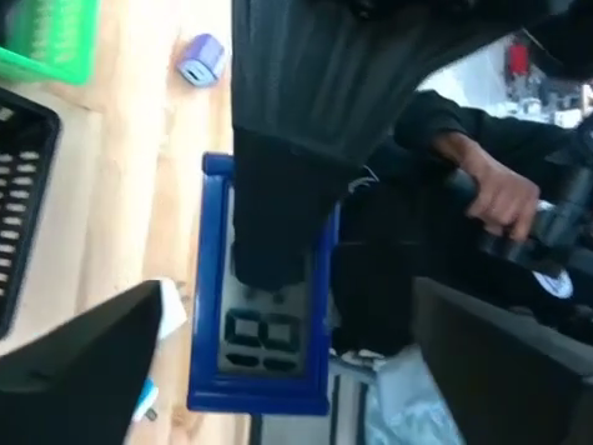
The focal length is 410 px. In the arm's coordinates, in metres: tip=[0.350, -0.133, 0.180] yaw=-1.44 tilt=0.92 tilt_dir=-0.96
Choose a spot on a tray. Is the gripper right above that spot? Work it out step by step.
Tray: pixel (18, 220)
Going straight down, the gripper lands at: (21, 264)
Error right in the image ≈ -0.016 m
Error up in the image ≈ 0.024 m
Image right, in the arm's axes = (cos(yaw), sin(yaw)) = (cos(-1.44), sin(-1.44)) = (0.130, -0.991)
Image up, in the arm's axes = (-sin(yaw), cos(yaw)) = (0.991, 0.130)
Move = error right · image right + error up · image up = -0.016 · (0.130, -0.991) + 0.024 · (0.991, 0.130) = (0.022, 0.019) m
Target = tip + move = (0.350, -0.133) + (0.022, 0.019) = (0.372, -0.114) m
Distance to move = √(0.022² + 0.019²) = 0.029 m
Lined up (within 0.02 m)? 0.029 ≥ 0.02, so no
